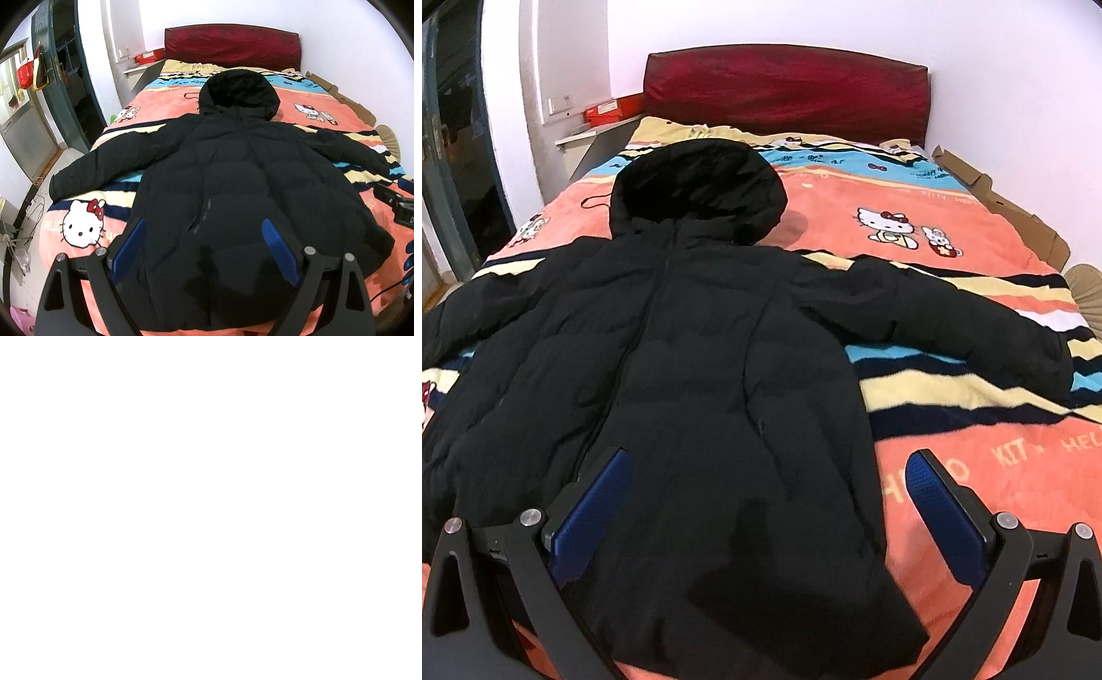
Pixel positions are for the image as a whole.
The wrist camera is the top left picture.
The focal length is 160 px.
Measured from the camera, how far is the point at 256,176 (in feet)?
0.996

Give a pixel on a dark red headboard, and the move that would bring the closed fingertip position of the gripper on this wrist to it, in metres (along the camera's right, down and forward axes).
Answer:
[233,44], offset (0.273, -1.303, 1.019)

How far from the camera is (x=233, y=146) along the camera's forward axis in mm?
406

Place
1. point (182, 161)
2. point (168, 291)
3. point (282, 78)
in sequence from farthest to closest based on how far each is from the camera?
point (282, 78), point (182, 161), point (168, 291)

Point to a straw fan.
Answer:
(391, 137)

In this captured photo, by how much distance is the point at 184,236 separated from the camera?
0.209 meters

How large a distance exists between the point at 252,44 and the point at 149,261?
5.815 ft

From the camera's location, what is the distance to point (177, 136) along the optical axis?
1.409 feet

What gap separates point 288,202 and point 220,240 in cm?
13.9

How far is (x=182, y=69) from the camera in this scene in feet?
4.105

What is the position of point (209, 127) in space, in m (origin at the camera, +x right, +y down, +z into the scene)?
(0.013, -0.142, 0.461)

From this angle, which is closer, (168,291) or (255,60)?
(168,291)

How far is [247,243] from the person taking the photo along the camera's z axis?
19.2 cm

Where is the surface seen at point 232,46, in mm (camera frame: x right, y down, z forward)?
(266, -1250, 1165)

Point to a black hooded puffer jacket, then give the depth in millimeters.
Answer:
[245,181], 291 millimeters

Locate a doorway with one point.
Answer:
(70,78)

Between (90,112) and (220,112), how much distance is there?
2063mm

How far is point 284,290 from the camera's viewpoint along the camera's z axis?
14.1 cm

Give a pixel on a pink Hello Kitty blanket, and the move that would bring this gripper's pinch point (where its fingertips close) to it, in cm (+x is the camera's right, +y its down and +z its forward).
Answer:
(160, 103), offset (-22.5, -39.5, 60.3)

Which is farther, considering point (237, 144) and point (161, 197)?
point (237, 144)

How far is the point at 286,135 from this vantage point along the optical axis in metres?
0.452

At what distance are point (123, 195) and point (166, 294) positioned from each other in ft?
0.846
